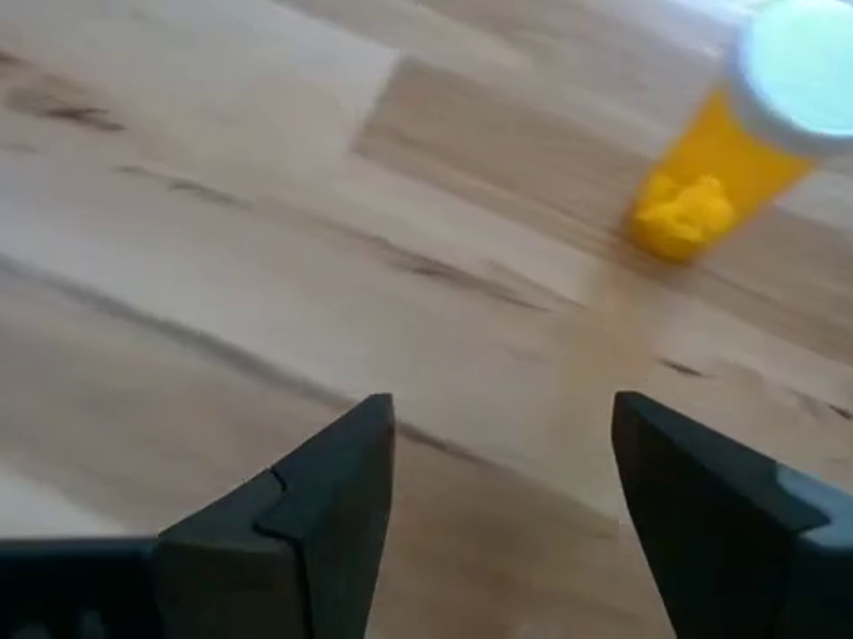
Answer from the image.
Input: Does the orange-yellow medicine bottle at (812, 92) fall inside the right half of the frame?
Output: Yes.
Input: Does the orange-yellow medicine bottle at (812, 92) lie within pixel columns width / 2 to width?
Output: Yes.
